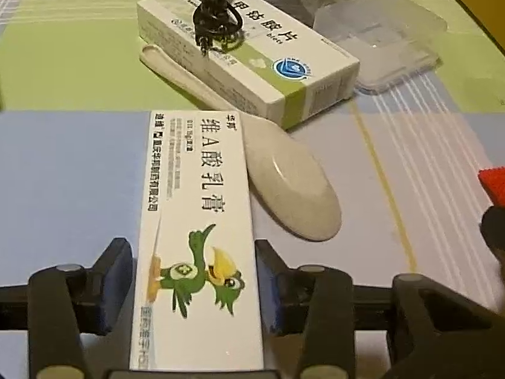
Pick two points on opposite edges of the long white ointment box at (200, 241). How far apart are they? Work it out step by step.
Actual size ≈ 3.7 cm
Opposite edges: (138, 241), (254, 241)
Size in the image = 254 − 138 = 116 px
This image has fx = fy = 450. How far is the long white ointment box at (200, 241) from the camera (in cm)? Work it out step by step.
Distance from the camera = focal length × actual size / size in the image = 450 × 3.7 / 116 = 14.4 cm
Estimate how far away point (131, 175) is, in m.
0.20
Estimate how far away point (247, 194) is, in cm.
15.5
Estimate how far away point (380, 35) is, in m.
0.28
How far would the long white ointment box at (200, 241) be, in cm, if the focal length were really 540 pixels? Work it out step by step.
Distance from the camera = focal length × actual size / size in the image = 540 × 3.7 / 116 = 17.2 cm
